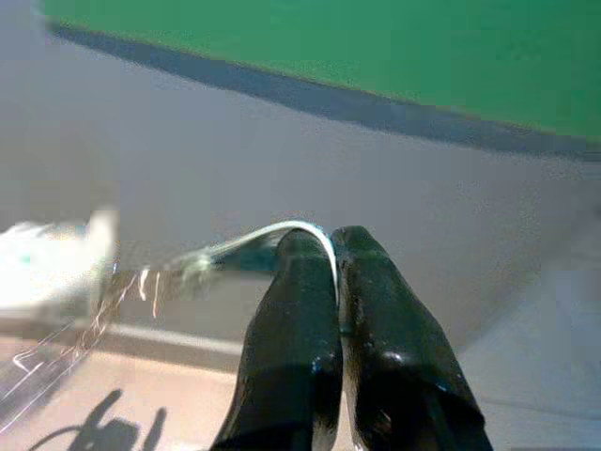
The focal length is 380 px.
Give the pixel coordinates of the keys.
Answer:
(56,267)

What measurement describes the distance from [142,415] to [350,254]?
2.667ft

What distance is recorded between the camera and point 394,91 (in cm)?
33.3

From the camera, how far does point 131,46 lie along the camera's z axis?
1.115 feet

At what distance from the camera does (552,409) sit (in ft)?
2.756

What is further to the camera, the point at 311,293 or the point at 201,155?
the point at 201,155

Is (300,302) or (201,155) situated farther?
(201,155)

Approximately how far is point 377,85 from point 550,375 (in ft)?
2.924

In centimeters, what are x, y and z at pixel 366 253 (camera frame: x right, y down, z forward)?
(1.4, 0.6, 7.9)

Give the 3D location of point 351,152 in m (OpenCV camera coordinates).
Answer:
(0.053, -0.071, 0.386)

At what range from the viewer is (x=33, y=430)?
2.253 ft

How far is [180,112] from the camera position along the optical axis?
0.380 m

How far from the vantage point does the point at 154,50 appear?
1.115ft

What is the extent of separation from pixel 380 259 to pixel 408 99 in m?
0.295

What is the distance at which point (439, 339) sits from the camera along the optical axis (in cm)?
6.2

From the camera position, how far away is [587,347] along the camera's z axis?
0.835 m

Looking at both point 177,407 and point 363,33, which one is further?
point 177,407

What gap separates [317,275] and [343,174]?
0.342 m
